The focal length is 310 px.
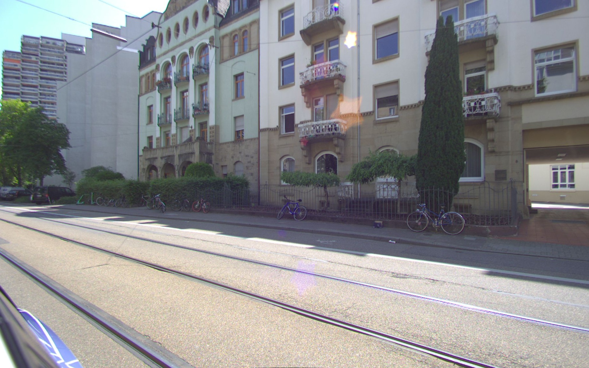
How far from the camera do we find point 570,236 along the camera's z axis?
29.5 ft

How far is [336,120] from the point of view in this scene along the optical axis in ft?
58.9

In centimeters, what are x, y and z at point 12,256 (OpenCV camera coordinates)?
(-610, 157, 673)

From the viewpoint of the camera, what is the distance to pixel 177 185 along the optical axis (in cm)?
1964

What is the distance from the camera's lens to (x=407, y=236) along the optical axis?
31.0 feet

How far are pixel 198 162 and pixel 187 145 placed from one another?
5.36 m

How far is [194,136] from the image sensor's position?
2830 cm

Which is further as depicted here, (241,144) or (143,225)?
(241,144)

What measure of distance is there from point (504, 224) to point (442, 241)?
2.46 m

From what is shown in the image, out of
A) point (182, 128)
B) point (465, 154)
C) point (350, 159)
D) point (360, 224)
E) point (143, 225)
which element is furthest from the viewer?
point (182, 128)

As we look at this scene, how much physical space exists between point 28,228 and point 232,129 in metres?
16.1

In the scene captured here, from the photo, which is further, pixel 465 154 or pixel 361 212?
pixel 361 212

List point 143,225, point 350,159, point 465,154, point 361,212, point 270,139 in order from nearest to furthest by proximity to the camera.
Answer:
point 465,154, point 143,225, point 361,212, point 350,159, point 270,139

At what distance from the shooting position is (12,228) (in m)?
11.6

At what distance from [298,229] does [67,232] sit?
7.91 meters

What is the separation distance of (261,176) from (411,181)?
35.9 feet

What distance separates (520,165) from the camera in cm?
1339

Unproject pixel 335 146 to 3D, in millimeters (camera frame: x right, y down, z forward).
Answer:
(2732, -2119, 18436)

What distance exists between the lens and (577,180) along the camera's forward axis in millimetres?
29092

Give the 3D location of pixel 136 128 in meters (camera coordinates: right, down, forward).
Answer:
(-20.76, -7.14, 41.40)

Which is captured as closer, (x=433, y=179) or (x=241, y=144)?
(x=433, y=179)

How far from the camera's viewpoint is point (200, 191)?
62.7 feet

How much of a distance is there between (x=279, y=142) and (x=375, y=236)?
46.8 ft
